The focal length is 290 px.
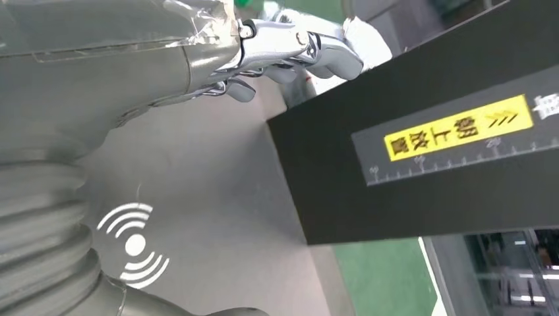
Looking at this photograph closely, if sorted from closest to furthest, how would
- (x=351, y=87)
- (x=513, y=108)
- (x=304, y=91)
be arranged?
1. (x=513, y=108)
2. (x=351, y=87)
3. (x=304, y=91)

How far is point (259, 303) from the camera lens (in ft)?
0.722

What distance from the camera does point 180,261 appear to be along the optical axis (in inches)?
7.19

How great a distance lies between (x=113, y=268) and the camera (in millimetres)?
154

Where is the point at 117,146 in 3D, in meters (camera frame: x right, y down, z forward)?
(-0.099, -0.006, 0.172)

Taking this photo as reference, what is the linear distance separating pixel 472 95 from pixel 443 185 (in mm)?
60

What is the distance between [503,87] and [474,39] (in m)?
0.033

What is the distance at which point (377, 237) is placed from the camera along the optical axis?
0.750ft

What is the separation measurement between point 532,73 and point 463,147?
5.2 cm

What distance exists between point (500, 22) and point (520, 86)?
38 mm

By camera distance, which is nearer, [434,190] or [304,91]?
[434,190]

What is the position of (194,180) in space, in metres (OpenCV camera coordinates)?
(-0.062, 0.018, 0.205)

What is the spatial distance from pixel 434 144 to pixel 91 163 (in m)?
0.212

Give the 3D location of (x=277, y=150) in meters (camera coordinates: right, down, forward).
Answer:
(-0.002, -0.005, 0.280)

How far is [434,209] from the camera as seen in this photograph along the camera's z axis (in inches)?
7.78

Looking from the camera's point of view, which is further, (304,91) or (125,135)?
(304,91)

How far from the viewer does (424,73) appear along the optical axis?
0.186m

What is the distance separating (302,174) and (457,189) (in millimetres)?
124

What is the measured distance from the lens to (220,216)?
214 mm

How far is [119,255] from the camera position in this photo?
157mm

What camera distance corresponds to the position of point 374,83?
0.208 m

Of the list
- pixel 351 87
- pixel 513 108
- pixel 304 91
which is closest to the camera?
pixel 513 108

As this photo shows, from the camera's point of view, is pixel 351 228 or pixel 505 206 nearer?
pixel 505 206
